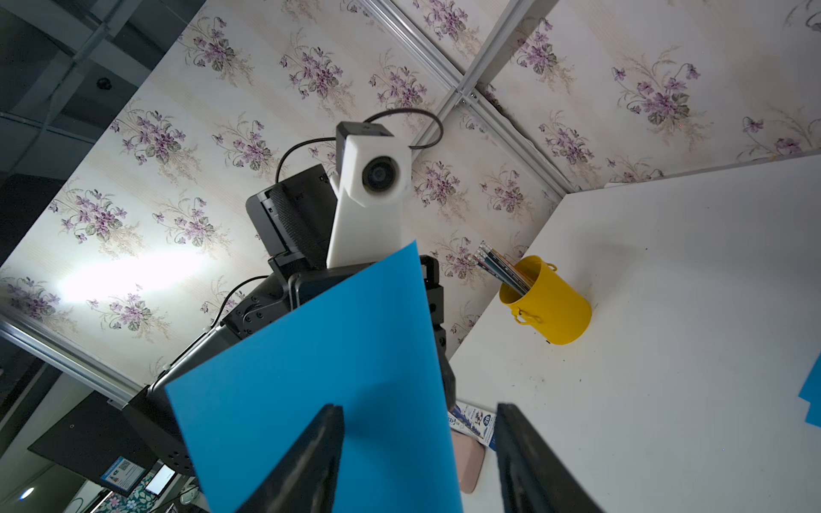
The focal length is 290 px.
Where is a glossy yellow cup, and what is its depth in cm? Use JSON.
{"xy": [554, 308], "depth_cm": 44.9}
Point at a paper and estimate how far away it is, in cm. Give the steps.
Location: (246, 414)
Edge pixels: (179, 424), (440, 376)
Span in pixels = sqrt((440 - 179)^2 + (424 - 376)^2) = 265 px
Actual span: about 9.3 cm
Distance = focal length * actual span / span in pixels = 290 * 9.3 / 265 = 10.2 cm
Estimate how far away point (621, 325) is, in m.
0.411
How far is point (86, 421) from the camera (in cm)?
68.5
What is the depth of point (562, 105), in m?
0.605
